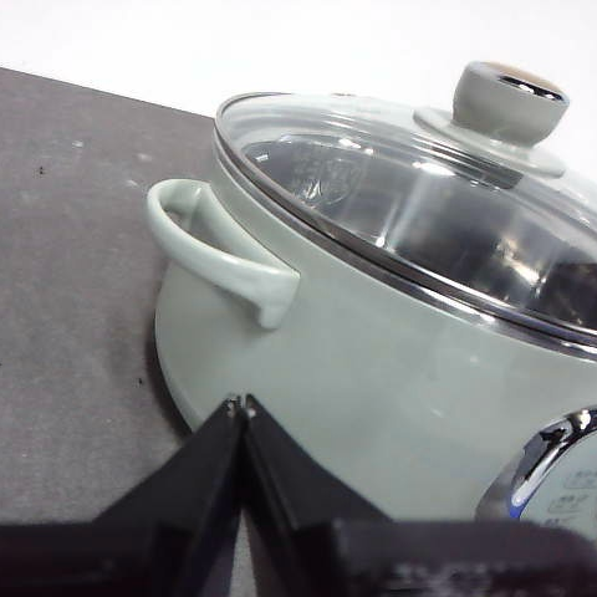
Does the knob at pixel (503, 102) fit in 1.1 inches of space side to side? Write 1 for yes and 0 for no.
0
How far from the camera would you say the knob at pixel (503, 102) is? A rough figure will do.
around 23 centimetres
